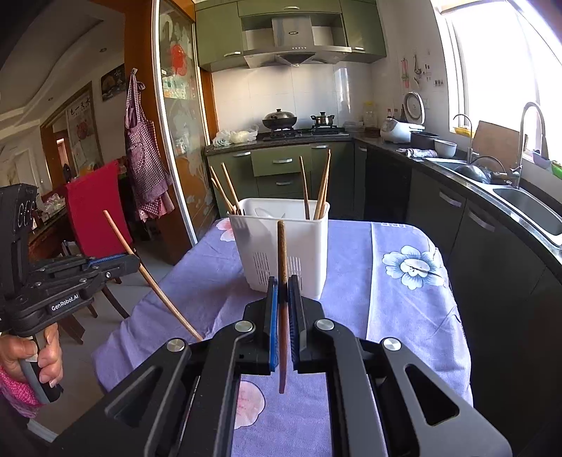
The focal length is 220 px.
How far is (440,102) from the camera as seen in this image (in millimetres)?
1034

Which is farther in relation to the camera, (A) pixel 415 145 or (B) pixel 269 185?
(B) pixel 269 185

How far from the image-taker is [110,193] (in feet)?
3.27

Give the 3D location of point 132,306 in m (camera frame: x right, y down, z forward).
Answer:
(-1.102, 0.560, 1.288)

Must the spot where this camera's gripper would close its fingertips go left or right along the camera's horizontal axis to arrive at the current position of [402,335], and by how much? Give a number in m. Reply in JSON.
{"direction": "right", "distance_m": 0.186}

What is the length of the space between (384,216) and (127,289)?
2.08 m

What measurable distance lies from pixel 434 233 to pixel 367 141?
94.4 cm

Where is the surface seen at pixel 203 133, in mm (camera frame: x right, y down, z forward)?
(-688, -900, 1749)

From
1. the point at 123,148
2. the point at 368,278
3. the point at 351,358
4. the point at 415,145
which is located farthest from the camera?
the point at 123,148

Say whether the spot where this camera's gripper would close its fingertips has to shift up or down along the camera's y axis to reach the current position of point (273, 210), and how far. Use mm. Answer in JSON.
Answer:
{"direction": "up", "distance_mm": 72}

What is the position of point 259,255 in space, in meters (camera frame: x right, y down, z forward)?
(-0.030, 0.036, 0.334)

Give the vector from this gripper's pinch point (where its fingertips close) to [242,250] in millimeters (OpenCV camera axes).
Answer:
(-60, -7, 214)

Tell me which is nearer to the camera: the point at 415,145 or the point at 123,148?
the point at 415,145

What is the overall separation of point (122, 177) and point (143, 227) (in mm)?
660

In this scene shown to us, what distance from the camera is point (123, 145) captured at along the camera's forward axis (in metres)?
2.11

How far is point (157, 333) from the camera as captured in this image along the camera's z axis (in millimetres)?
310

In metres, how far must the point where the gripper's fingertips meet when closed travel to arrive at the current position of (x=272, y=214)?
0.23

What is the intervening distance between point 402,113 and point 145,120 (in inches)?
79.05

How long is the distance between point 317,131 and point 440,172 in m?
1.39

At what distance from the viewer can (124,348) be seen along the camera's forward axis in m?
0.27

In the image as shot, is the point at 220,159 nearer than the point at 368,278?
No

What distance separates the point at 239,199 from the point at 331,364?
6.425 ft

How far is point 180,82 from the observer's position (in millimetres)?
1223

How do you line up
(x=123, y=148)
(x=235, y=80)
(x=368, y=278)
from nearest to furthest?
(x=368, y=278)
(x=235, y=80)
(x=123, y=148)

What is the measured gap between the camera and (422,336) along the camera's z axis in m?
0.25

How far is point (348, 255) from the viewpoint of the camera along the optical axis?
0.45m

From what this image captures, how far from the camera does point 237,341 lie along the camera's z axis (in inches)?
2.90
